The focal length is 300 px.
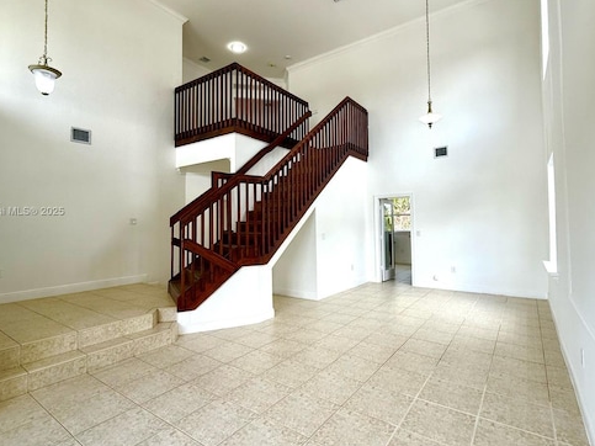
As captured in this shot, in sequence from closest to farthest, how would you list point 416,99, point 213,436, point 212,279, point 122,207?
point 213,436 → point 212,279 → point 122,207 → point 416,99

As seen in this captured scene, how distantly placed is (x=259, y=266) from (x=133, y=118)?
369 cm

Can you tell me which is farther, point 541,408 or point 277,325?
point 277,325

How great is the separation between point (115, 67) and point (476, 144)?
22.0 feet

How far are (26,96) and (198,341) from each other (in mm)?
4202

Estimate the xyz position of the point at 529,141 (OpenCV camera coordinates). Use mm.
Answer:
(4036, -1439, 5190)

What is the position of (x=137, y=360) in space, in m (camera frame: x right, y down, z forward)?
(-1.67, 1.42, 3.25)

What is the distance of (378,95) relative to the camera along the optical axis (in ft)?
22.6

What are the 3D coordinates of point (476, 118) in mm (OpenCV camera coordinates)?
(3396, -1991, 5656)

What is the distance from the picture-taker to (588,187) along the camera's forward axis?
75.0 inches

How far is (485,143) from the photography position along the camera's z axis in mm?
5568

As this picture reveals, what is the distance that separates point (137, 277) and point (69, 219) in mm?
1457

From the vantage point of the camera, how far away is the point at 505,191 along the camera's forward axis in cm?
540

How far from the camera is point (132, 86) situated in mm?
5474

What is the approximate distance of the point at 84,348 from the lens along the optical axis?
316cm

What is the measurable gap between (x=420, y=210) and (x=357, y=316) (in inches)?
115

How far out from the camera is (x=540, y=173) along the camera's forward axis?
16.7 ft

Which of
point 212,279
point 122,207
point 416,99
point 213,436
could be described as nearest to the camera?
point 213,436

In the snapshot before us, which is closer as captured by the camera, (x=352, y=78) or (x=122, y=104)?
(x=122, y=104)

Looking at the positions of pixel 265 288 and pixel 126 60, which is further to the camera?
pixel 126 60

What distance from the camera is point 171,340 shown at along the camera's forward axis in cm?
368

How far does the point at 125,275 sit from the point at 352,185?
4.70m

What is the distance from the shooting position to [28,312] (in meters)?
3.74
